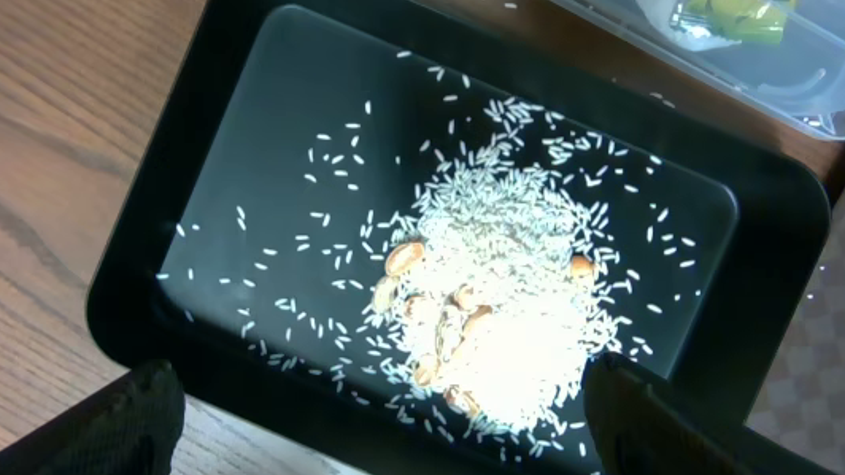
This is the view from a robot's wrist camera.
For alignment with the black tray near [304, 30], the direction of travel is left.
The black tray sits 24.9 cm from the camera.
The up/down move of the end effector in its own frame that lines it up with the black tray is 3.6 cm up.
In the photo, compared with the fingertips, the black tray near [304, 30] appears higher.
